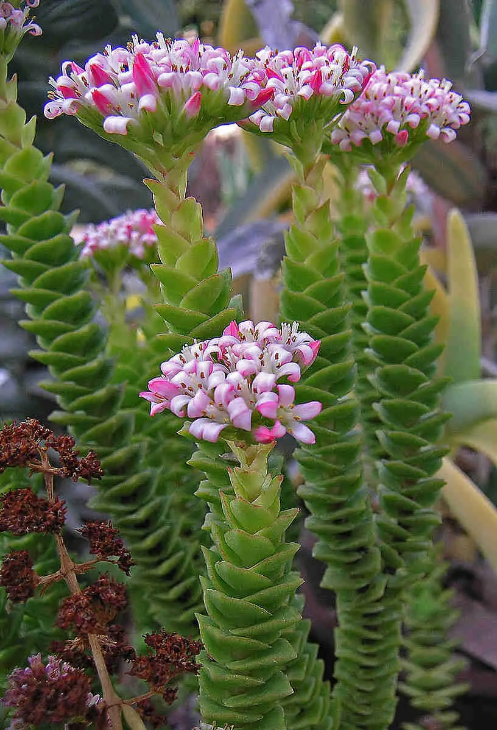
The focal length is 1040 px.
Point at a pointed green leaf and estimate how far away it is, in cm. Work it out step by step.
Position in the image: (462, 303)
Opposite edges: (456, 210), (465, 379)
Apparent span = √((465 - 456)² + (379 - 210)²) = 169 px
Physical span ≈ 6.3 cm
Distance from the camera = focal length · physical span / apparent span = 1040 · 6.3 / 169 = 38.8 cm
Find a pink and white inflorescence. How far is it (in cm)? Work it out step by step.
Position in the image: (158, 85)
Opposite edges: (51, 92), (264, 78)
Apparent span = √((264 - 51)² + (92 - 78)²) = 213 px
Physical span ≈ 4.5 cm
Distance from the camera = focal length · physical span / apparent span = 1040 · 4.5 / 213 = 22.0 cm
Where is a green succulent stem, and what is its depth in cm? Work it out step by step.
Position in the image: (402, 383)
Opposite edges: (393, 170), (411, 579)
Apparent span = √((411 - 393)² + (579 - 170)²) = 409 px
Physical span ≈ 11.0 cm
Distance from the camera = focal length · physical span / apparent span = 1040 · 11.0 / 409 = 28.0 cm
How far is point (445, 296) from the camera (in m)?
0.40
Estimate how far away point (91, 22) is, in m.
0.34
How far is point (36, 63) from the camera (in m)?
0.34
